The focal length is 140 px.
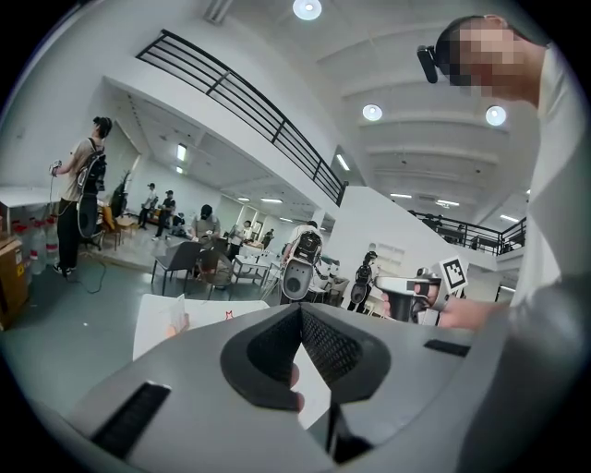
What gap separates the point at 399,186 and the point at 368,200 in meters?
4.501

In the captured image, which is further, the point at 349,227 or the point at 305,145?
the point at 349,227

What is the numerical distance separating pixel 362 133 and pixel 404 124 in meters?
1.767

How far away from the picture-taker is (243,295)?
2361 millimetres

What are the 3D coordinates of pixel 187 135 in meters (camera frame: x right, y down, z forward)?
(-2.411, -2.209, 2.180)

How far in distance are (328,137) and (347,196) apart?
6.734ft

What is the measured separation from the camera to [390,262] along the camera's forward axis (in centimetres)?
316.2

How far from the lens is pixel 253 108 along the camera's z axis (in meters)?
2.055

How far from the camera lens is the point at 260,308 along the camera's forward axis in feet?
2.641

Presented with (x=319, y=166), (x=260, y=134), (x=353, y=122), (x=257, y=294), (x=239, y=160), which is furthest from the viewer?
(x=353, y=122)

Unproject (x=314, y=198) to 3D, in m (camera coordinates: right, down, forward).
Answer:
(0.439, -1.015, 3.649)

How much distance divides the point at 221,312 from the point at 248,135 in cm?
262.3

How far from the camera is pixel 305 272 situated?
1.639 metres

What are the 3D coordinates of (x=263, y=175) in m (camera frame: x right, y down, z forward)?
(-0.940, -1.642, 3.583)

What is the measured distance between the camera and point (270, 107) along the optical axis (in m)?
2.295

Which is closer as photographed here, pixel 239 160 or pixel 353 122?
pixel 239 160

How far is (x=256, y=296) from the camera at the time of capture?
2.531 metres

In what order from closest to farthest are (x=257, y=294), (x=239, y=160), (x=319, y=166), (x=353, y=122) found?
1. (x=257, y=294)
2. (x=239, y=160)
3. (x=319, y=166)
4. (x=353, y=122)

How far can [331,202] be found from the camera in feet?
13.957

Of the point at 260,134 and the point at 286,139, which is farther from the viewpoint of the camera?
the point at 286,139

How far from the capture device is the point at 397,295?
0.240 m

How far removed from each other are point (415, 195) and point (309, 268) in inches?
331.76

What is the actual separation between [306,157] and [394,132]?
4.010 m
